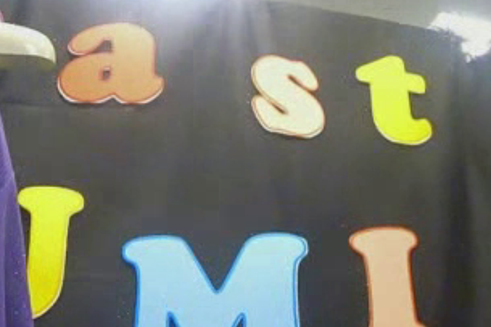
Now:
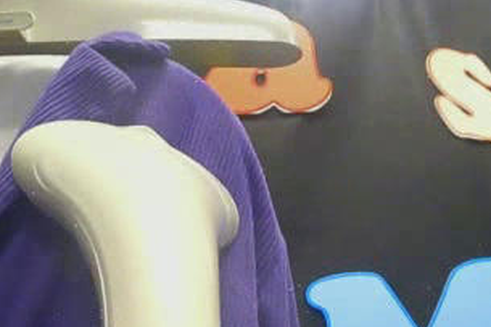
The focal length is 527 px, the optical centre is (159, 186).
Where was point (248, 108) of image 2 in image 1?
[91, 98]
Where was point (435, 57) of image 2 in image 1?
[262, 63]
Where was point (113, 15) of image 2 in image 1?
out of view
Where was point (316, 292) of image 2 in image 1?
[131, 249]
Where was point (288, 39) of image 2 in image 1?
[41, 54]
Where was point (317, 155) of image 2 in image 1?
[143, 139]
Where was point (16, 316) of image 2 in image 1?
out of view
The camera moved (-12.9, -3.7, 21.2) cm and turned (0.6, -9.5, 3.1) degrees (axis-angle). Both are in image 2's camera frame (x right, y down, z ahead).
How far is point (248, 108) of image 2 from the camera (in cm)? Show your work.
In image 1: (91, 98)
Lens distortion: too large to triangulate
Estimated depth: about 91.8 cm
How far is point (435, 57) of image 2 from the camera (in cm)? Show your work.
In image 1: (262, 63)
Lens distortion: too large to triangulate
Estimated depth: about 92.4 cm
